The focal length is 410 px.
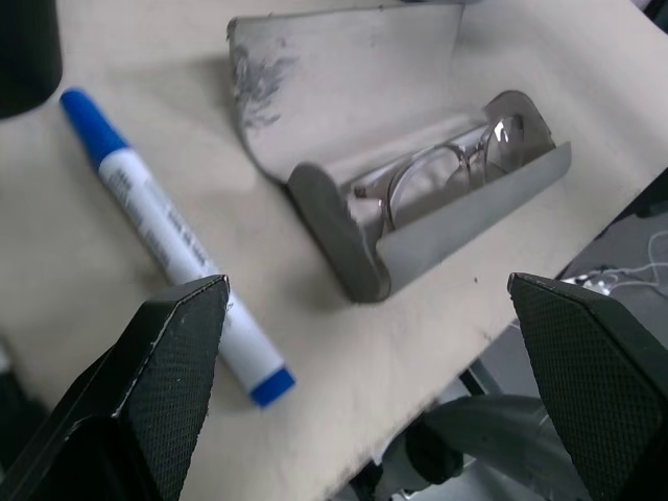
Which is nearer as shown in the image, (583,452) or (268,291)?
(583,452)

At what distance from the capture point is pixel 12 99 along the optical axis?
0.132 meters

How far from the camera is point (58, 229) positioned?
0.127 metres

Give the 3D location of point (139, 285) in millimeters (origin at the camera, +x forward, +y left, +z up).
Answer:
(129, 61, -10)

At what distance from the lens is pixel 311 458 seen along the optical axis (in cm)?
12.3

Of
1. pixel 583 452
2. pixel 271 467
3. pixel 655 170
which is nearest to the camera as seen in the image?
pixel 583 452

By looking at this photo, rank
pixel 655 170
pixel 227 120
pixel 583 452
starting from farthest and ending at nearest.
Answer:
1. pixel 655 170
2. pixel 227 120
3. pixel 583 452

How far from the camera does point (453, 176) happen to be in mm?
195

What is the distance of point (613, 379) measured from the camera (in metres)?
0.066

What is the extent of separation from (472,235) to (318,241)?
67 mm

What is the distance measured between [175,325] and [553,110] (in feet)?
1.037

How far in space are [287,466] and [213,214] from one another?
0.287ft

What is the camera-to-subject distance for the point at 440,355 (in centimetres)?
15.7

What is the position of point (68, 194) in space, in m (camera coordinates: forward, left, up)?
(0.134, 0.087, 0.020)

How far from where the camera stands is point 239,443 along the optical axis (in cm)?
11.7

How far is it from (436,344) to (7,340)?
13.6cm

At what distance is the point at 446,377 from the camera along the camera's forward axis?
0.504 feet

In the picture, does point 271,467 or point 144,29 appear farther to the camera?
point 144,29

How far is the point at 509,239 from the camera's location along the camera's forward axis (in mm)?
205

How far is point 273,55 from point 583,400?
164mm

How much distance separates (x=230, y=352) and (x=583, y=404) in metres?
0.084

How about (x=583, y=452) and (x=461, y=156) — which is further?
(x=461, y=156)

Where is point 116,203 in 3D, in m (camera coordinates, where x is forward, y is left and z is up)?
(0.138, 0.074, 0.018)
